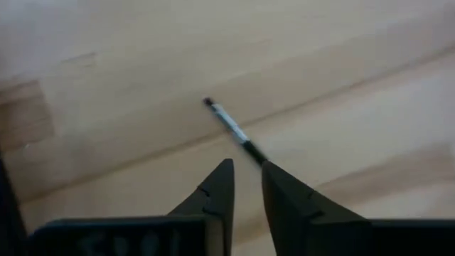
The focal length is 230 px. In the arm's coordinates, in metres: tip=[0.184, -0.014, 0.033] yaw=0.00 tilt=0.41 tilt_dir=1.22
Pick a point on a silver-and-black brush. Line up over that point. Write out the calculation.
Silver-and-black brush: pixel (230, 126)
Spot straight below the gripper: (236, 161)
Offset right in the image ≈ -0.004 m
Offset up in the image ≈ 0.023 m
Image right, in the arm's axes = (cos(yaw), sin(yaw)) = (cos(0.00), sin(0.00)) = (1.000, 0.000)
Image up, in the arm's axes = (-sin(yaw), cos(yaw)) = (0.000, 1.000)
Move = offset right × image right + offset up × image up = -0.004 × (1.000, 0.000) + 0.023 × (0.000, 1.000) = (-0.004, 0.023) m
Goal = tip + move = (0.184, -0.014) + (-0.004, 0.023) = (0.180, 0.009) m
Distance to move = √((-0.004)² + 0.023²) = 0.023 m
Lined up before moving (within 0.02 m)? 0.023 ≥ 0.02, so no
